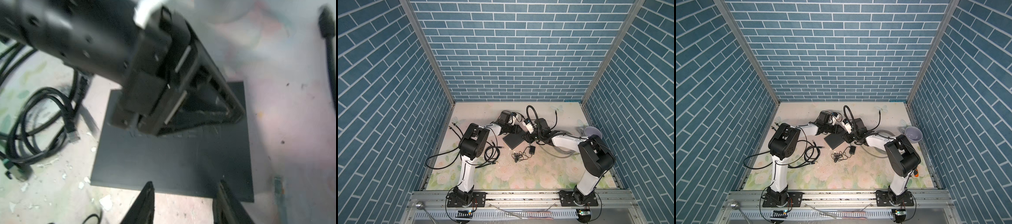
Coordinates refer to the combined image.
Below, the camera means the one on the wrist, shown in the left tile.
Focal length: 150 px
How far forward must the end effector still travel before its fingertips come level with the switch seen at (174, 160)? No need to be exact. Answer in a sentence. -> For the fingertips to be even with the switch seen at (174, 160), the arm must advance 5 cm.
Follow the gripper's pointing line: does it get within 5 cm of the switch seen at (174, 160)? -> Yes
